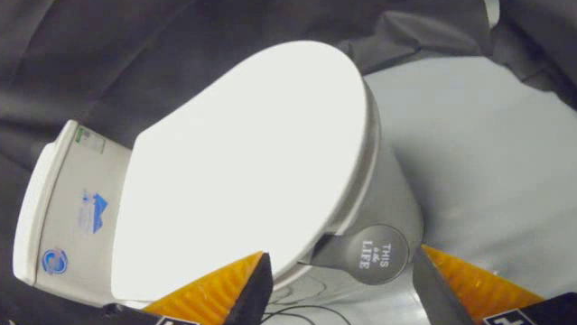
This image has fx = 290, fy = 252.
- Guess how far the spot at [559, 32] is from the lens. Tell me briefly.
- Around 26.7 cm.
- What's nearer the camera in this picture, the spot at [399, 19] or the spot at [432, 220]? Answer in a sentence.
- I'd say the spot at [432, 220].
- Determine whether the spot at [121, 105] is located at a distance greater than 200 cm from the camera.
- no
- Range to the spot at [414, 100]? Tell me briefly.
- Maybe 68.4 cm.
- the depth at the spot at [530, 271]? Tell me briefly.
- About 31.5 cm.
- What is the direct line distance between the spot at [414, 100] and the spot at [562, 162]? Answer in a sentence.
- It comes to 41.7 cm.
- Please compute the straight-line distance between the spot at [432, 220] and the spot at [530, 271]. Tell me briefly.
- About 22.6 cm apart.
